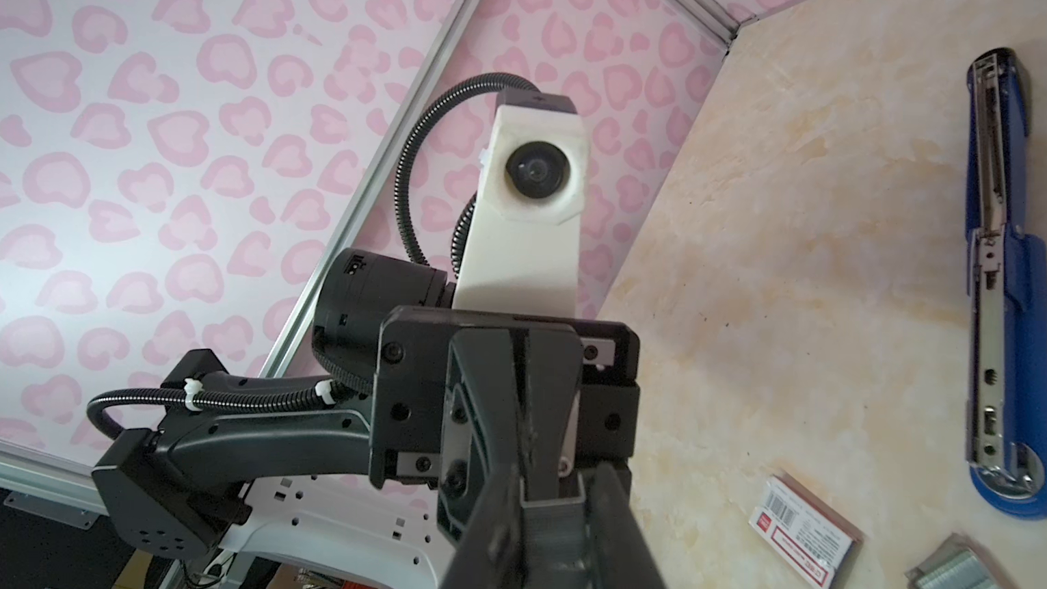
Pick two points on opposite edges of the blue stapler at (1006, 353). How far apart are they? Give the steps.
True size ≈ 28.6 cm
Edges: (981, 55), (1020, 517)
Size in the image = √((1020 - 981)² + (517 - 55)²) = 464 px
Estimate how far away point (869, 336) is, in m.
0.35
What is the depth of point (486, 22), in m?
0.72
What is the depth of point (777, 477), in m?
0.36
